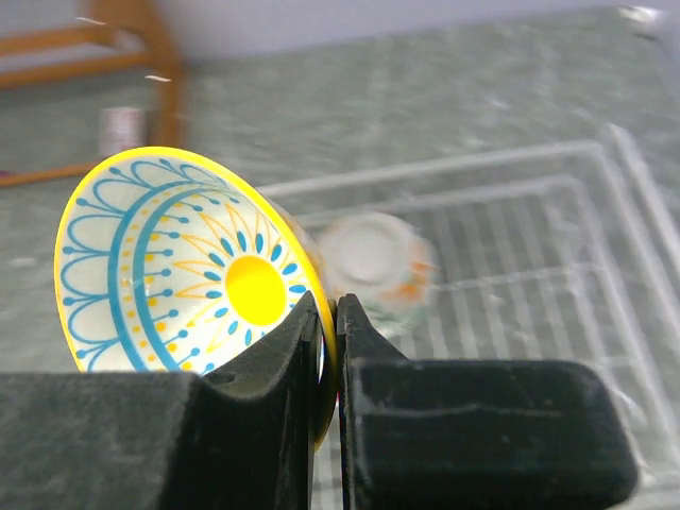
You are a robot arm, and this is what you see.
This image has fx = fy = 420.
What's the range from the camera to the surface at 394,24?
Approx. 0.559 m

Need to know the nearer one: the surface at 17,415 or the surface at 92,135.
The surface at 17,415

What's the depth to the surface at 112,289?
Approx. 0.173 m

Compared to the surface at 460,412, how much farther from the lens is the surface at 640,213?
Approx. 0.414 m

